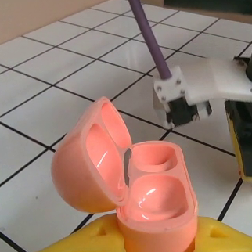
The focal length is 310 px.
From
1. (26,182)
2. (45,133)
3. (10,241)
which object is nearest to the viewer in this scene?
(10,241)

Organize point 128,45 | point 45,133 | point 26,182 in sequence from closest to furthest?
point 26,182 < point 45,133 < point 128,45

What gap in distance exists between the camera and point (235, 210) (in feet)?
0.900

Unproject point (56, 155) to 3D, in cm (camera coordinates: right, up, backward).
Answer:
(-1.6, -0.7, -7.6)

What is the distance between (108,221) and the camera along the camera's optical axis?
0.271 feet

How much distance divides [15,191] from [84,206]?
10.21 inches

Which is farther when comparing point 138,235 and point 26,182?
point 26,182

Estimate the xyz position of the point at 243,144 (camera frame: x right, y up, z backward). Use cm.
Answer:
(8.9, -1.4, -22.6)

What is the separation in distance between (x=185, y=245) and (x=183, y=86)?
0.476ft

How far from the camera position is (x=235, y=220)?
0.874 ft

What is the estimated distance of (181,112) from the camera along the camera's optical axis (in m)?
0.219

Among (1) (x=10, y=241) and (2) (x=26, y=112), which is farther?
(2) (x=26, y=112)

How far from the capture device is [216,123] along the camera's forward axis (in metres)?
0.374

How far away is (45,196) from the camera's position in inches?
11.96

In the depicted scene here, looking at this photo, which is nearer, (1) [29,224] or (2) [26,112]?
(1) [29,224]

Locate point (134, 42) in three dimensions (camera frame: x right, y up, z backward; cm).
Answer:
(1.6, 15.6, -57.7)

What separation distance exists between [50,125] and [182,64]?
0.777ft

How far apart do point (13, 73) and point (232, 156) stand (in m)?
0.365

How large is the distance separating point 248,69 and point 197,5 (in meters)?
0.072

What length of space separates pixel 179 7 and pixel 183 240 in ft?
0.502

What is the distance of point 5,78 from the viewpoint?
1.622ft

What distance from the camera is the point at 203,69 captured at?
23.7cm

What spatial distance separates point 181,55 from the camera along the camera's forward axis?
52.6cm
